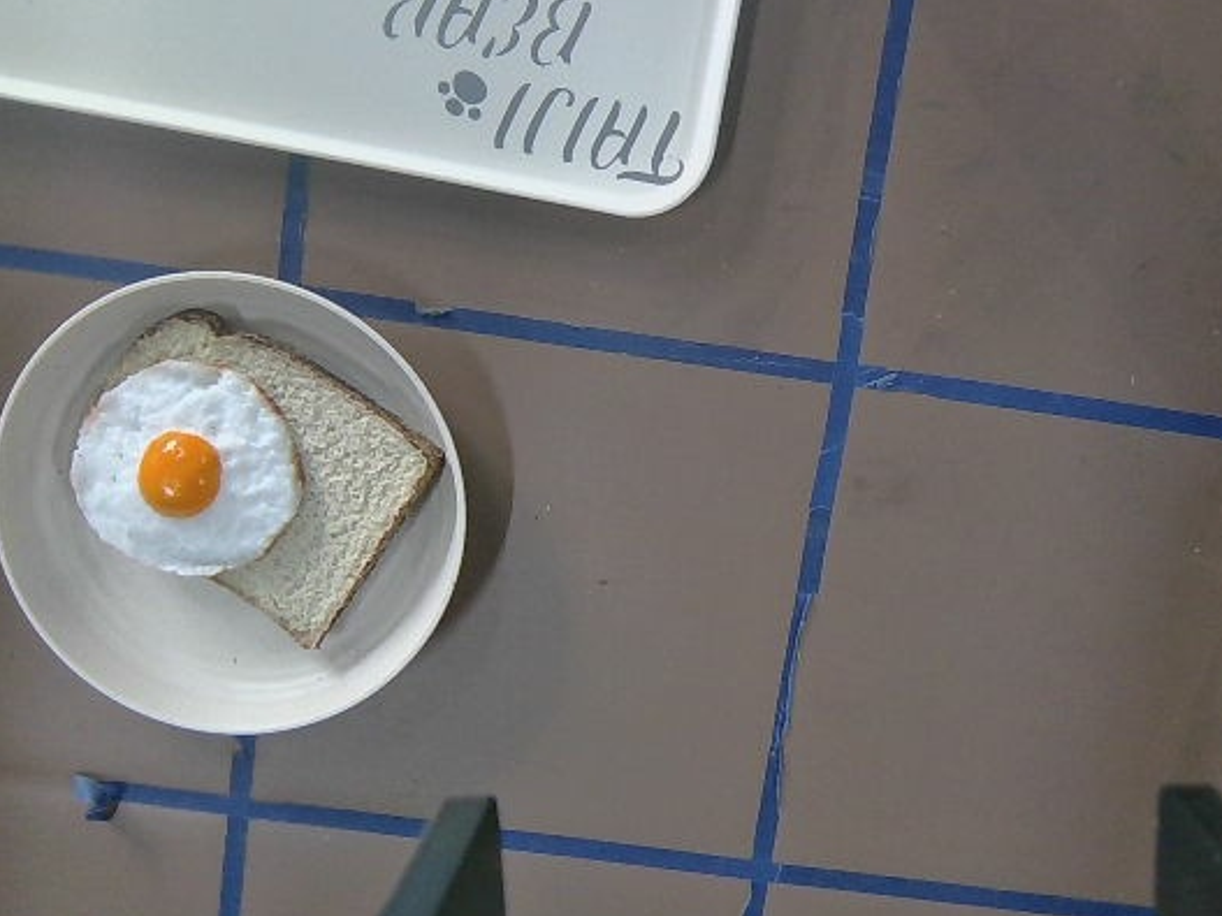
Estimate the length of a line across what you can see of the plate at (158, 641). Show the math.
Physical size ≈ 19.9 cm
Opposite edges: (230, 274), (230, 731)
Apparent size = 731 - 274 = 457 px
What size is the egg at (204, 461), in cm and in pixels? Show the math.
Physical size ≈ 9.6 cm
Opposite edges: (79, 506), (289, 432)
Apparent size = √((289 - 79)² + (506 - 432)²) = 223 px
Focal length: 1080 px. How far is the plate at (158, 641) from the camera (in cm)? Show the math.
Depth = focal length × physical size / apparent size = 1080 × 19.9 / 457 = 47.0 cm
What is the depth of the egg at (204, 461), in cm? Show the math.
Depth = focal length × physical size / apparent size = 1080 × 9.6 / 223 = 46.5 cm
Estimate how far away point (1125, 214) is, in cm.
47.2
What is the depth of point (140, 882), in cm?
50.4
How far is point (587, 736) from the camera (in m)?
0.499
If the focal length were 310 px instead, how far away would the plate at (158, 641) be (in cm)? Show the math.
Depth = focal length × physical size / apparent size = 310 × 19.9 / 457 = 13.5 cm
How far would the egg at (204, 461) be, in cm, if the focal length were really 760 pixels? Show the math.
Depth = focal length × physical size / apparent size = 760 × 9.6 / 223 = 32.7 cm
